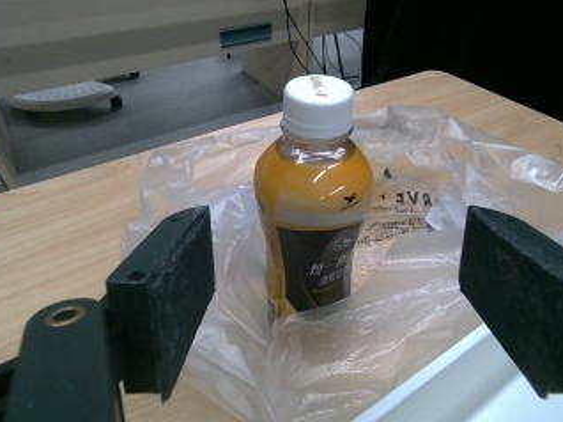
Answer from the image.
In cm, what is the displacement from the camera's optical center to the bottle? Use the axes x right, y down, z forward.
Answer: (0.7, -1.5, 16.6)
